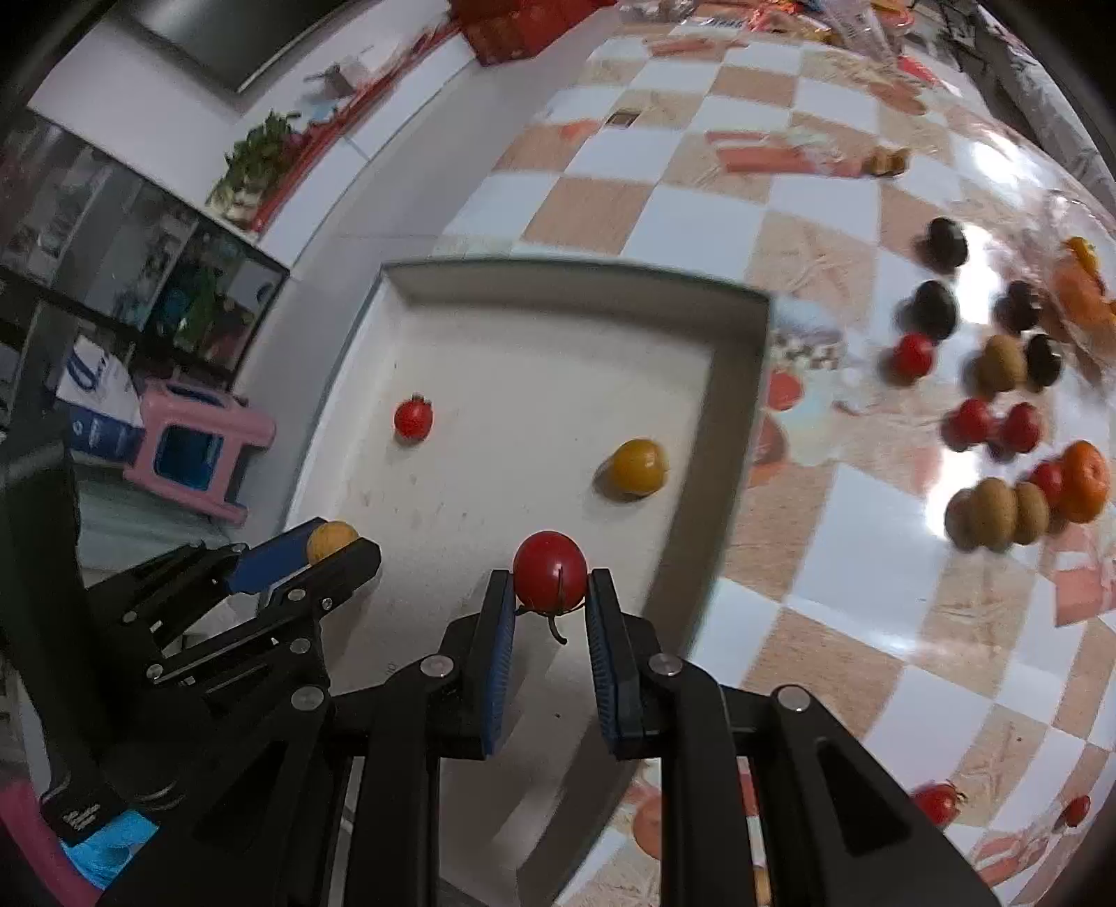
If this camera image were flipped horizontally twice, which side of the red tomato at (548, 568) would the round yellow fruit at (331, 536) be on: left or right? Answer: Left.
If this photo were flipped horizontally, which side of the red tomato at (548, 568) would the round yellow fruit at (331, 536) appear on, right or left? Answer: Right.
